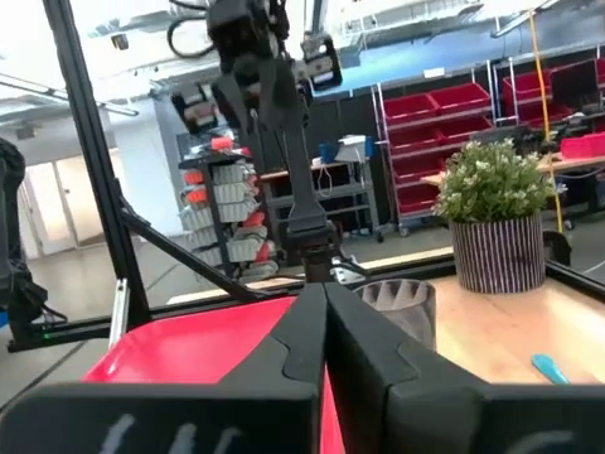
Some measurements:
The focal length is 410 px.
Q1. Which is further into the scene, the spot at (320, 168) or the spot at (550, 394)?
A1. spot at (320, 168)

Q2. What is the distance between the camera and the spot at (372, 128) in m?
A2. 4.06

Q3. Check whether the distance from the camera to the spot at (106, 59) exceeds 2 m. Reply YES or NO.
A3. YES

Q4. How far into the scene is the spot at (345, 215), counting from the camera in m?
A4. 4.16

